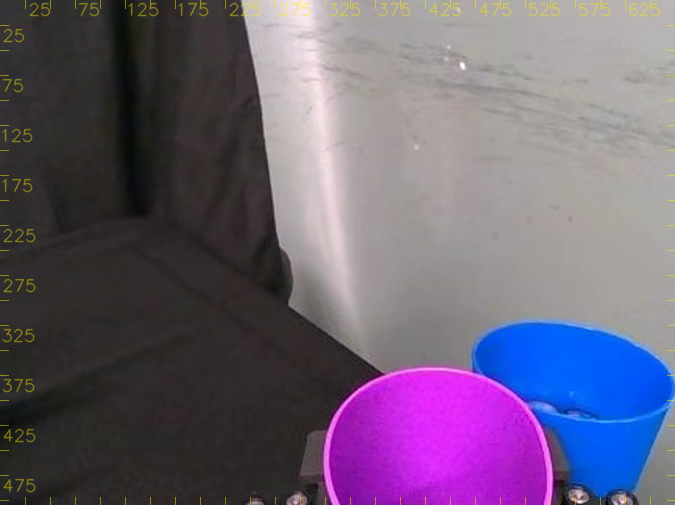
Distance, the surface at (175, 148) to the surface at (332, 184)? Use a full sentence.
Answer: Taking depth into account, the surface at (175, 148) and the surface at (332, 184) are 26.7 cm apart.
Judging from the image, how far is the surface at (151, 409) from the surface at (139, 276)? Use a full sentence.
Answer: The vector from the surface at (151, 409) to the surface at (139, 276) has a length of 23.3 cm.
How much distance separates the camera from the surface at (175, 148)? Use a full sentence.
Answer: From where the picture was taken, the surface at (175, 148) is about 86.8 cm away.
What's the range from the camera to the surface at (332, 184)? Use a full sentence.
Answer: The camera is separated from the surface at (332, 184) by 102.1 cm.
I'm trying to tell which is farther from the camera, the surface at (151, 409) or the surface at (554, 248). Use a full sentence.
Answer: Measured from the camera, the farther of the surface at (151, 409) and the surface at (554, 248) is the surface at (554, 248).
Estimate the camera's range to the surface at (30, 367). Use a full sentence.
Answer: The range from the camera to the surface at (30, 367) is 54.1 cm.
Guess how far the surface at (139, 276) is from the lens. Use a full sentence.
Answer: Relative to the camera, the surface at (139, 276) sits at a depth of 67.9 cm.
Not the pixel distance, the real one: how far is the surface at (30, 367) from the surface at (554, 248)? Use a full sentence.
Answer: A straight line from the surface at (30, 367) to the surface at (554, 248) would be 51.9 cm long.
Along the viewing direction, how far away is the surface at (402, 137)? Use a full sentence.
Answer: Looking through the camera, the surface at (402, 137) is about 82.3 cm away.
